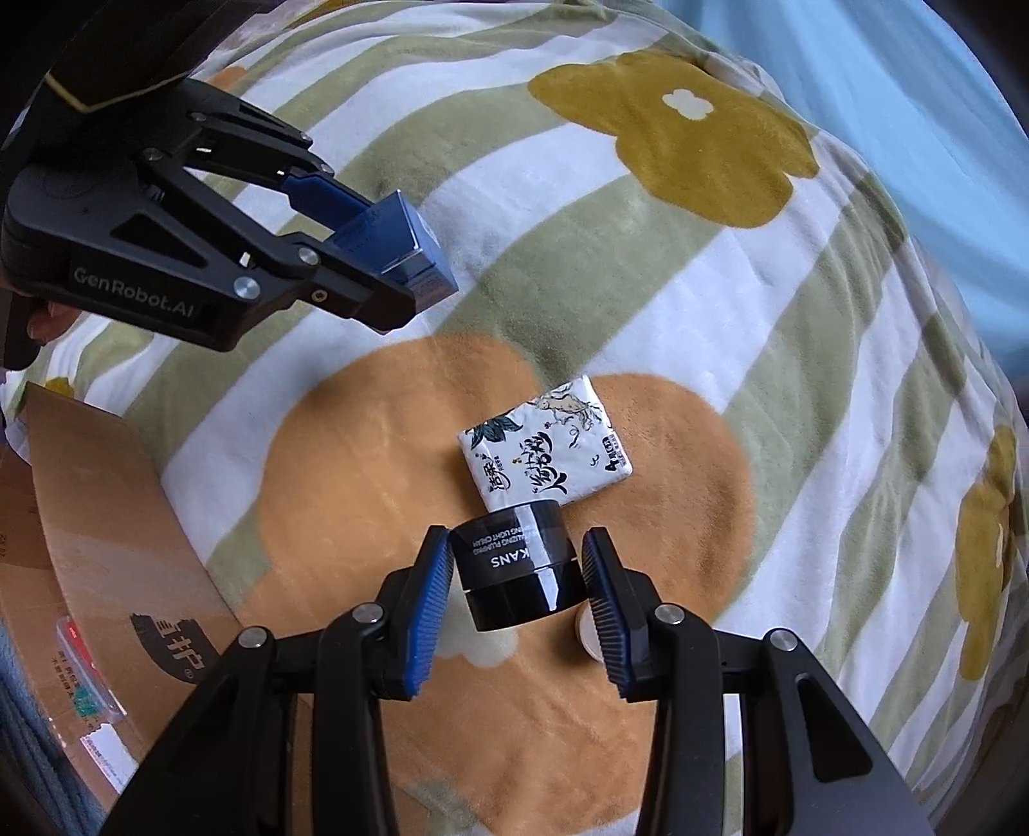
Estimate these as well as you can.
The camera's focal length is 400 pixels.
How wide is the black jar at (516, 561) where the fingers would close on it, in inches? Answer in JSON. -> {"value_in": 1.3}
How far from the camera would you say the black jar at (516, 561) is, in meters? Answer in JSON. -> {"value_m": 0.102}
